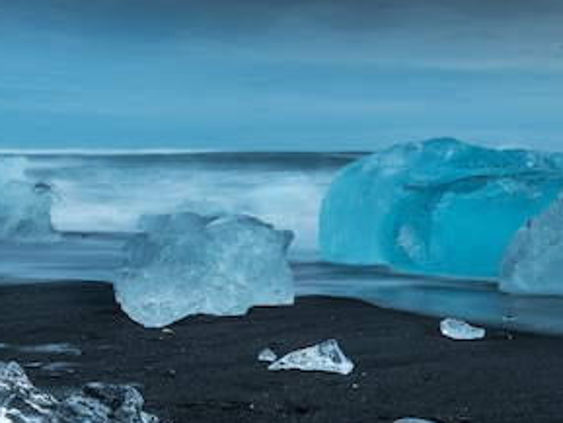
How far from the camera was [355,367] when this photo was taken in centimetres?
280

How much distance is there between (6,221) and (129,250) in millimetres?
3349

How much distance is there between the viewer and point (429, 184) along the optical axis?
19.1 feet

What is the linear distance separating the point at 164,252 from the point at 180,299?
33 centimetres

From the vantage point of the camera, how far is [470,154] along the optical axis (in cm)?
622

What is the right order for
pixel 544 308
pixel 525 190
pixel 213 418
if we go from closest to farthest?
pixel 213 418 < pixel 544 308 < pixel 525 190

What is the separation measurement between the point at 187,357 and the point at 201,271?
866 mm

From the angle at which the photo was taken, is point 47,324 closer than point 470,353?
No

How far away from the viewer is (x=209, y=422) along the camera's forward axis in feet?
7.38

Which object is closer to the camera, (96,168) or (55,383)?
(55,383)

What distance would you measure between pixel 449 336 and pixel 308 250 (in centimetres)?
389

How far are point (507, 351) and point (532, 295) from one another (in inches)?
63.2

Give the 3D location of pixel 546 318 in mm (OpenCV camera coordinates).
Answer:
(1217, 499, 3793)

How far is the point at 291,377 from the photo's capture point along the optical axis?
8.76 ft

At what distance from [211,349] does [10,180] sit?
5642 mm

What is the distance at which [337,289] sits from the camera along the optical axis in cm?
482

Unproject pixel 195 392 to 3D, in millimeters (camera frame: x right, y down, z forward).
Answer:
(-238, 519, 2540)

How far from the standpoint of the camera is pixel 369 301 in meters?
4.33

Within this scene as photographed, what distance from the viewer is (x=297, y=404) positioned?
2383mm

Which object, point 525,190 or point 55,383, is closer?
point 55,383

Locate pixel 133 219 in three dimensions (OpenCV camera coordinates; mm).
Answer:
(-1589, 73, 9593)

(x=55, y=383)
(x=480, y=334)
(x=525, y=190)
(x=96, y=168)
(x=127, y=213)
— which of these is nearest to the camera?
(x=55, y=383)

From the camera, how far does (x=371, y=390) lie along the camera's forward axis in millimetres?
2513
